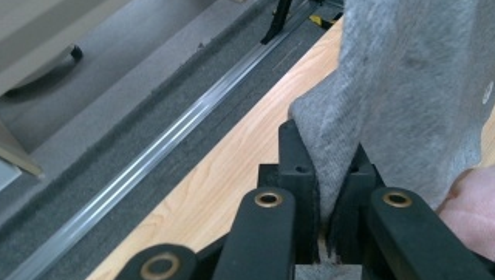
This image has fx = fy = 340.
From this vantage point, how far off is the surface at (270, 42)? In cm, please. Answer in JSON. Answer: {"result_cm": 143}
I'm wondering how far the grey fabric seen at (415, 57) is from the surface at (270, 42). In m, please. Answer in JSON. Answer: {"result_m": 1.36}
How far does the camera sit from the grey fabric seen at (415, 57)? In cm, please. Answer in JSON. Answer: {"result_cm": 13}
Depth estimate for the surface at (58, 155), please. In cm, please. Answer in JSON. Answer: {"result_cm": 137}
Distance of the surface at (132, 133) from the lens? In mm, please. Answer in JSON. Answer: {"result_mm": 1332}
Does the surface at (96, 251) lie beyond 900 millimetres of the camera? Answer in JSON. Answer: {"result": true}
